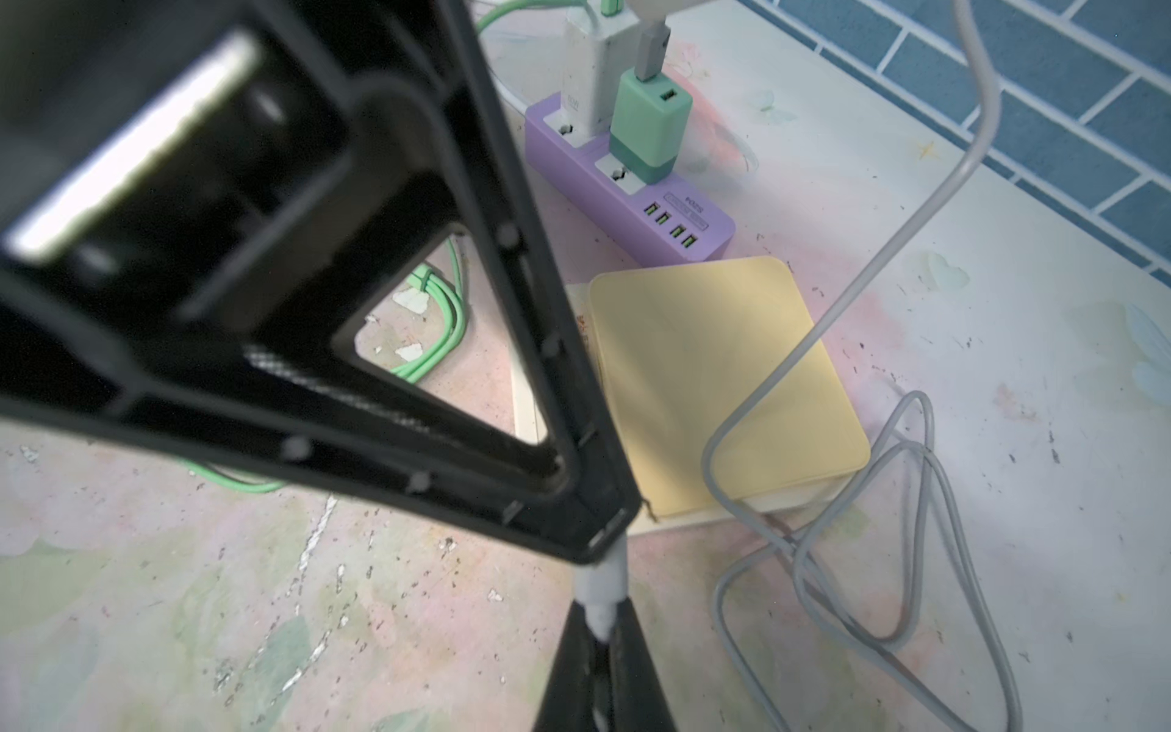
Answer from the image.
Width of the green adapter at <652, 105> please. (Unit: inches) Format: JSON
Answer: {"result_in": 1.7}
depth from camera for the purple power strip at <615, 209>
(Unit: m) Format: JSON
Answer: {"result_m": 0.272}
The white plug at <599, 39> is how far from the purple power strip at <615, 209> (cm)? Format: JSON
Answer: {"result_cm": 8.5}
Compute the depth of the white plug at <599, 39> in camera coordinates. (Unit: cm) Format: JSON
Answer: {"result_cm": 22.6}
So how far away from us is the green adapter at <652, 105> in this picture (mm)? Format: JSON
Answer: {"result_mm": 232}
